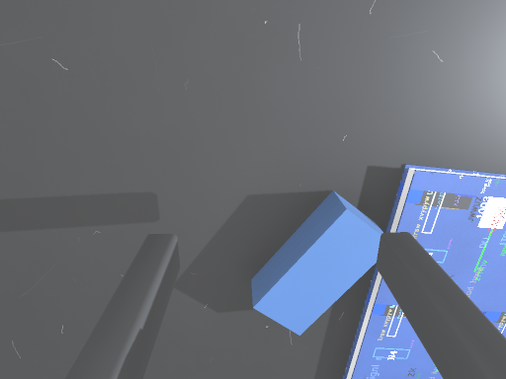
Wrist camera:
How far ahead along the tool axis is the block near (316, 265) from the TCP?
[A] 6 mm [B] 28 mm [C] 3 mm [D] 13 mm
[B] 28 mm
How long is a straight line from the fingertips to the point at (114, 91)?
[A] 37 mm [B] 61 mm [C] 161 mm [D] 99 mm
[D] 99 mm
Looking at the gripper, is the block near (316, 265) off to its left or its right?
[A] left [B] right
[B] right
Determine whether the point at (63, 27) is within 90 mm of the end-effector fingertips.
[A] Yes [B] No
[B] No
